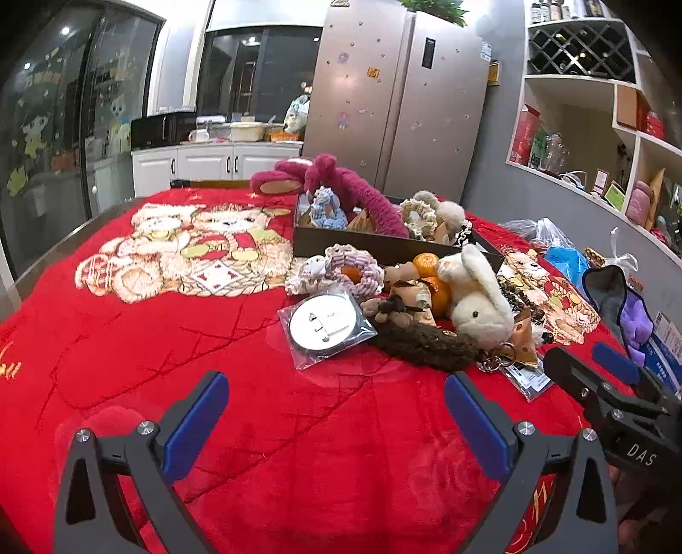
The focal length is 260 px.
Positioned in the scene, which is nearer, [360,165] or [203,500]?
[203,500]

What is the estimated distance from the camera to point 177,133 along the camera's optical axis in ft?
4.434

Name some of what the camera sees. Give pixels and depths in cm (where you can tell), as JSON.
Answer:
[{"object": "red blanket", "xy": [264, 426], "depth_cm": 14.0}, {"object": "clear bag", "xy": [325, 326]}, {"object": "cream plush rabbit", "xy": [477, 298], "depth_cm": 20.9}, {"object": "dark shallow box", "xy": [383, 245], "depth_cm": 31.3}, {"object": "magenta plush toy", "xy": [341, 179], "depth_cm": 34.8}, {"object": "pink knitted ring", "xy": [356, 268]}]

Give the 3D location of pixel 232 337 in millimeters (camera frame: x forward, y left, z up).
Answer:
(195, 81, -34)

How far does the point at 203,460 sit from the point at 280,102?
2.233 metres

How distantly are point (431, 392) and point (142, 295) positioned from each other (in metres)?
0.278

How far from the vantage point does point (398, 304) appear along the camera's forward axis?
7.83 inches

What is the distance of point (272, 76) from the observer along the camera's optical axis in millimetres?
1501

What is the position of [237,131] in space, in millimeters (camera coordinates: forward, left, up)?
(1449, 668, 1109)

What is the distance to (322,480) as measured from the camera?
0.118 metres

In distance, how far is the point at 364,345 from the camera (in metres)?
0.209

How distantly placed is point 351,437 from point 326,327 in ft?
0.283

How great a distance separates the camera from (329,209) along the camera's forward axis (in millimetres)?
340

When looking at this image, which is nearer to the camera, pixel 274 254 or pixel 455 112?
pixel 274 254

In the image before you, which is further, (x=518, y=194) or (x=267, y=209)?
(x=518, y=194)

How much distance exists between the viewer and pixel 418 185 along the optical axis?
4.135 feet

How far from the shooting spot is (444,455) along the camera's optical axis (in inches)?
5.29

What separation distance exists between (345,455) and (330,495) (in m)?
0.028
